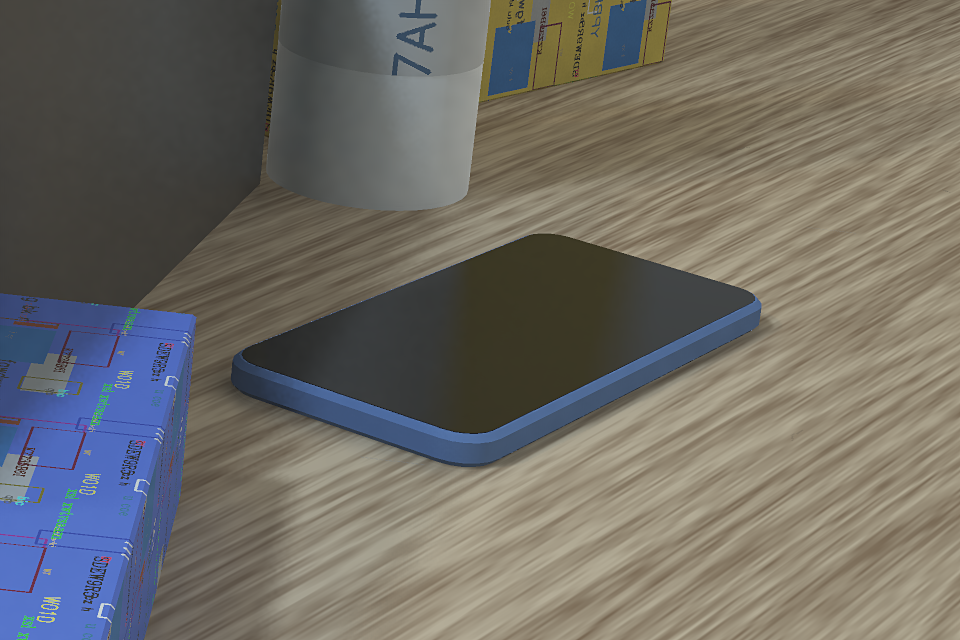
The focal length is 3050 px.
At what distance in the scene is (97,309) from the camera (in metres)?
0.642

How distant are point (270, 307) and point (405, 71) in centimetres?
10.6

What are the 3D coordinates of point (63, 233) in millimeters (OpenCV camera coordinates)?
(-96, -20, 700)

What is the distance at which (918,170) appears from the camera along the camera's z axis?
0.977 m

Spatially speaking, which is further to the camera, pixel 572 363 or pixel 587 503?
pixel 572 363

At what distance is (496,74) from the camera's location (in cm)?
99.4

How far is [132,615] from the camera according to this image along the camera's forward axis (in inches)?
21.71

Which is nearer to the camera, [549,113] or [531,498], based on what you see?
[531,498]

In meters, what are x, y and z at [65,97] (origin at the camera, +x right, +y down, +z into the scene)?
(-0.093, -0.050, 0.683)

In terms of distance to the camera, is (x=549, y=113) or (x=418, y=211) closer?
(x=418, y=211)

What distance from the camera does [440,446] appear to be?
2.277ft

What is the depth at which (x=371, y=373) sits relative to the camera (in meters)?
0.723

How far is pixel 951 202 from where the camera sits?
94.7 cm

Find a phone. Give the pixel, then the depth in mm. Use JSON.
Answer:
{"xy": [496, 348], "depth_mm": 749}

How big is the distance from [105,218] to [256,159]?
0.145 m

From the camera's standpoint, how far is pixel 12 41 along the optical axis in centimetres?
64.0

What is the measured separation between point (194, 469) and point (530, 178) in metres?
0.266

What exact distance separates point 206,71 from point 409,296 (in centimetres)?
8.3
